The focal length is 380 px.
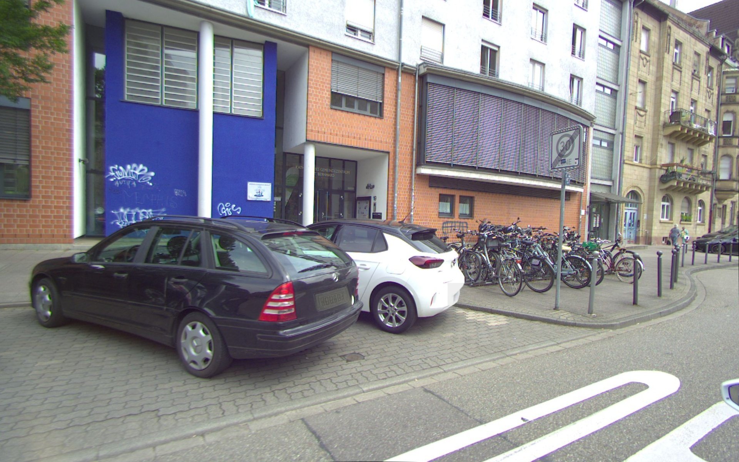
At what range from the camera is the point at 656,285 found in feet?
29.5

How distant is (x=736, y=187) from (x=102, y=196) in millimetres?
51037

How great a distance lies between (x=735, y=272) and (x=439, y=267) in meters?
14.2

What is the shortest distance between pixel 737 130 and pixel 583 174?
26490 mm

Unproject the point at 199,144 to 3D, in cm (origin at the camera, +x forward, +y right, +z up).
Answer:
(1213, -552, 275)

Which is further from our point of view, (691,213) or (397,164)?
(691,213)

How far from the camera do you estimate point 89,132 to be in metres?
14.7

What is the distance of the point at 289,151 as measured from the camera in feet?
56.3

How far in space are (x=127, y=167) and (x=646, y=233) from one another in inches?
1233

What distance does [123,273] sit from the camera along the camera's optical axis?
4.09m

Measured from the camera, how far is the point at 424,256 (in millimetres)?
5084

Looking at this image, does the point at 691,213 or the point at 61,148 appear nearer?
the point at 61,148

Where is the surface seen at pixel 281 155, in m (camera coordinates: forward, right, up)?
(16.15, -3.88, 3.21)

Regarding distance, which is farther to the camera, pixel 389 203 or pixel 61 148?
pixel 389 203

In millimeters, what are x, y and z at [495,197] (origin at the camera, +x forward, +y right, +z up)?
(19262, 6291, 1790)

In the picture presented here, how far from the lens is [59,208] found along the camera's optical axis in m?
10.3

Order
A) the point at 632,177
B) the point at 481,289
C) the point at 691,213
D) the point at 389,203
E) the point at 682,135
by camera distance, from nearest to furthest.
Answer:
the point at 481,289, the point at 389,203, the point at 632,177, the point at 682,135, the point at 691,213

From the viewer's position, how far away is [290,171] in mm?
16649

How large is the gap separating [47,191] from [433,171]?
1328cm

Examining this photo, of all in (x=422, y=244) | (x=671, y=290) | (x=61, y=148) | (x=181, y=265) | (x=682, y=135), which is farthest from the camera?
(x=682, y=135)

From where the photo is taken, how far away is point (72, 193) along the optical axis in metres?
10.9

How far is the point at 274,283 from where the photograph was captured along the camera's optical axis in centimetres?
322

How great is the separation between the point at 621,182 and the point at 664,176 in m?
3.86
